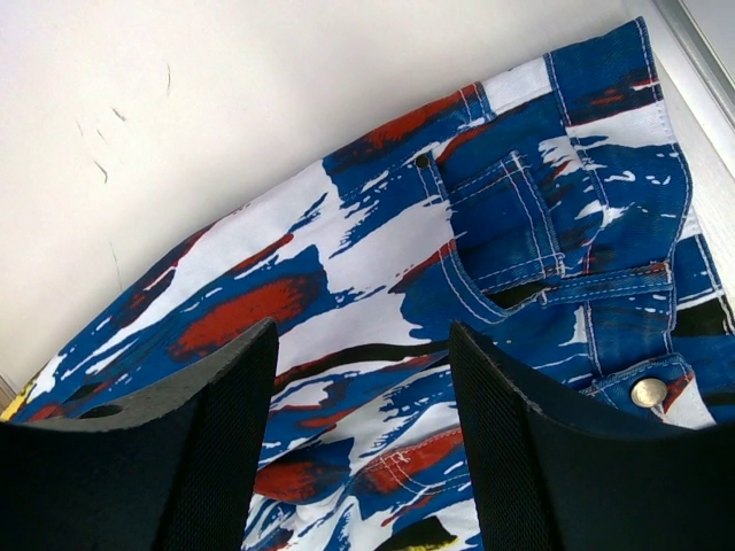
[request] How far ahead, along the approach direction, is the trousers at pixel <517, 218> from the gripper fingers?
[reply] That'd be 67 millimeters.
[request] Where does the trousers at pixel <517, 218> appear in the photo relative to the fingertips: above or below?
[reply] In the photo, the trousers at pixel <517, 218> is above the fingertips.
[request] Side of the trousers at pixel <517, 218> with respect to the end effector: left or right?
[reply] For the trousers at pixel <517, 218>, it's right.
